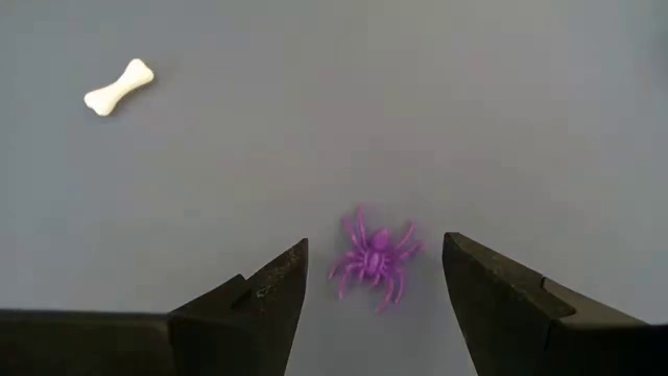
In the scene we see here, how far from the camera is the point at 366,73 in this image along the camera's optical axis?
13.1 cm

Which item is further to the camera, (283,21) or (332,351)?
(283,21)

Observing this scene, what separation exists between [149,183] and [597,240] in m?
0.160

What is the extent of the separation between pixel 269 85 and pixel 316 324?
88mm

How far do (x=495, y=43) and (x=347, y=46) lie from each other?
0.061m

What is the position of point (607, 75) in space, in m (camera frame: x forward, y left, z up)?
(0.135, -0.109, 0.047)

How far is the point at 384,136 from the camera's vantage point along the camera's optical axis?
0.125 metres

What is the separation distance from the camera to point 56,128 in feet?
0.401

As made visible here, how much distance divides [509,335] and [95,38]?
0.563 feet

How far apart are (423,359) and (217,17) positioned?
0.486ft

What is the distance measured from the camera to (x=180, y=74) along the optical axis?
0.129m

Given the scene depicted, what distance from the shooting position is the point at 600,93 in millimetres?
133

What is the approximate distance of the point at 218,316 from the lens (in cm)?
5.7

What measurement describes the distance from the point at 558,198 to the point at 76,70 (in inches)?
7.36

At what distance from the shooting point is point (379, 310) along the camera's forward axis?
0.110 metres

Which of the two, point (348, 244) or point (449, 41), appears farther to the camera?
point (449, 41)

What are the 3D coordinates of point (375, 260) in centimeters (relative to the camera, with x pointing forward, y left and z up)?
(11.2, -1.3, -2.3)

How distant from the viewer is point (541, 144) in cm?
12.7

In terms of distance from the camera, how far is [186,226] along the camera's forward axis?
0.377 feet

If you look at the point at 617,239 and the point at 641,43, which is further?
the point at 641,43

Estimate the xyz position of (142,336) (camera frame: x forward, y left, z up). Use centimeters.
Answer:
(3.5, 2.0, -1.5)
